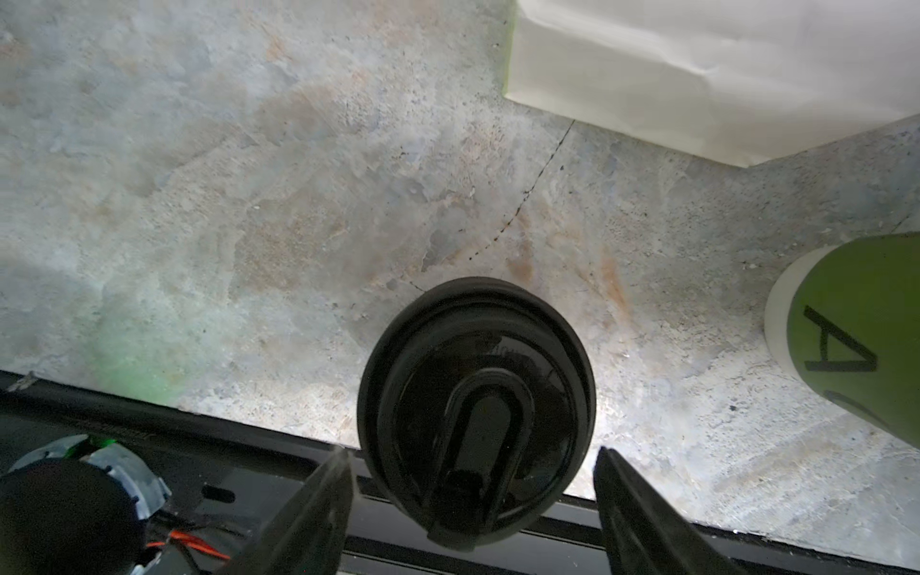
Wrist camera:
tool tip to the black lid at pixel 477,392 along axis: 1.8 centimetres
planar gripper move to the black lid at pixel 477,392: 0.2 centimetres to the right and 1.0 centimetres up
